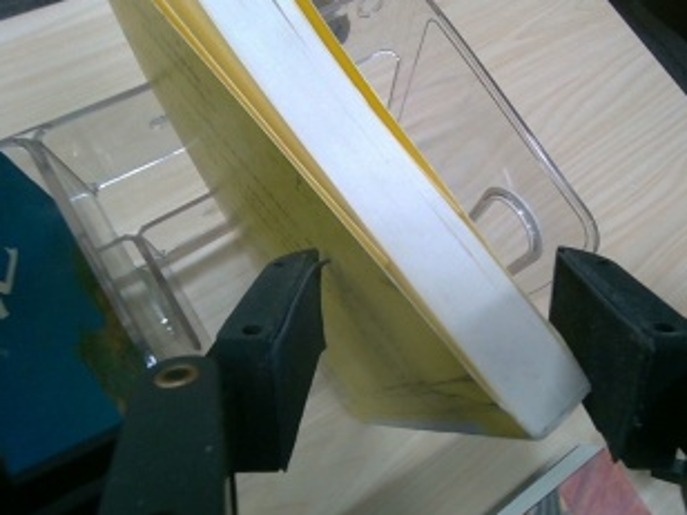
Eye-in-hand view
Input: If I'm looking through this camera, how far away is point 572,197 (cm)? Number only.
Output: 17.9
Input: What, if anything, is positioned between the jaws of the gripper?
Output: A yellow-covered book is positioned between the jaws of the gripper.
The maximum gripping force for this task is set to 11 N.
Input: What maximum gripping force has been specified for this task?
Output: The maximum gripping force specified for this task is 11 N.
Input: which one closer to camera, point 47,81 or the spot at 364,210?
Output: spot at 364,210
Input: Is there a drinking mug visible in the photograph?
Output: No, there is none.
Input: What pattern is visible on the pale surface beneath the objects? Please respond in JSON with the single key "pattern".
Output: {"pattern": "wood grain"}
Input: What distance is point 471,355 from the camera at (cm)? Number only.
Output: 8.4
